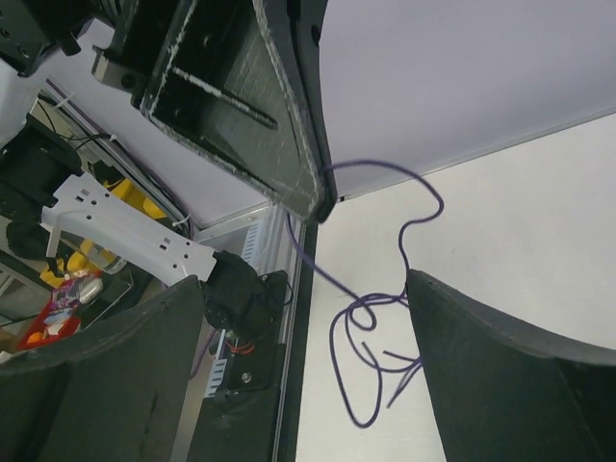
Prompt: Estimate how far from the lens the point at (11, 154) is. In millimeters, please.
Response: 378 mm

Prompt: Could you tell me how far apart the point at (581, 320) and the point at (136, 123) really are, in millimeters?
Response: 745 mm

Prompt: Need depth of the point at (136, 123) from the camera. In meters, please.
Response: 0.700 m

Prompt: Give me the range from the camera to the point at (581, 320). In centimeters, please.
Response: 37.6 cm

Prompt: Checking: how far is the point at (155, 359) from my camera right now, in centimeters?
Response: 10.1 cm

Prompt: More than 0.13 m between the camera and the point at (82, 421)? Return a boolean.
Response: false

